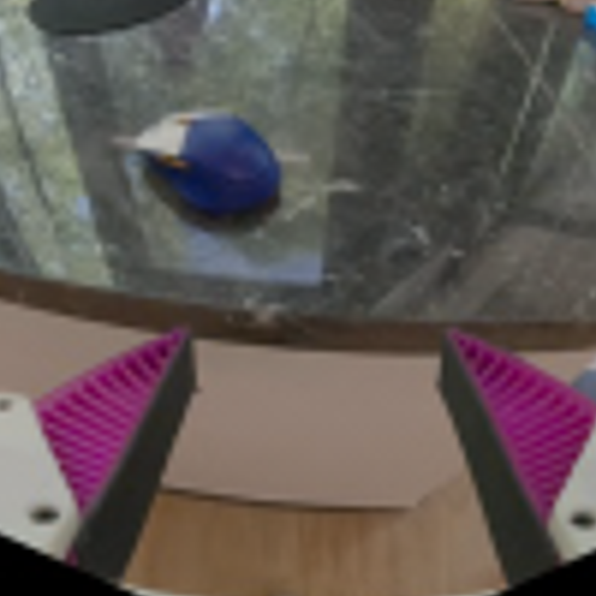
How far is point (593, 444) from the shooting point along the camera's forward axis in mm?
91

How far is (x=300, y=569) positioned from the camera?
3.242 feet

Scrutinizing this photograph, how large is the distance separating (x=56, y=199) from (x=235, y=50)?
0.230m

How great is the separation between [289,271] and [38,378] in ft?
1.630

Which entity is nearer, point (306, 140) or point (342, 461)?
point (306, 140)

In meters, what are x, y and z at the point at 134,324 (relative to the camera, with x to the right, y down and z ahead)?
(-0.103, 0.021, 0.324)

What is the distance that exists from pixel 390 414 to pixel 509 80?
1.325 ft

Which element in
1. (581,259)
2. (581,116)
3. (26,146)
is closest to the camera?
(581,259)

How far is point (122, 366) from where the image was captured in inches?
5.16

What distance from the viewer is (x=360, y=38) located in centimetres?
46.8

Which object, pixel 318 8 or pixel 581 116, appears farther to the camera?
pixel 318 8

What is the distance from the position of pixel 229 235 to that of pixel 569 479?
0.274 metres

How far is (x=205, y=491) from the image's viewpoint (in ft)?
3.428

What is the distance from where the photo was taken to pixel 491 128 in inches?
15.61

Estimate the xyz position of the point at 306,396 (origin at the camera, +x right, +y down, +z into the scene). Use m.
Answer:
(0.009, 0.113, 0.586)

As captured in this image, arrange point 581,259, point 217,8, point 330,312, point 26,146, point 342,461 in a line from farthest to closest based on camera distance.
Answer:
1. point 342,461
2. point 217,8
3. point 26,146
4. point 581,259
5. point 330,312

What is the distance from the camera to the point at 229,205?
12.94 inches

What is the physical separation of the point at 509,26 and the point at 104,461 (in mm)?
595

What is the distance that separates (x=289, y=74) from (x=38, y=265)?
269mm

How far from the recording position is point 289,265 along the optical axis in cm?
31.9

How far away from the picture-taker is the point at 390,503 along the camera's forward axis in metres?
1.010

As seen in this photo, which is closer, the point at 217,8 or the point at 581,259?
the point at 581,259

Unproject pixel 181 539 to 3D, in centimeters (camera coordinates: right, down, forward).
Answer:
(-24.4, 54.0, 101.5)
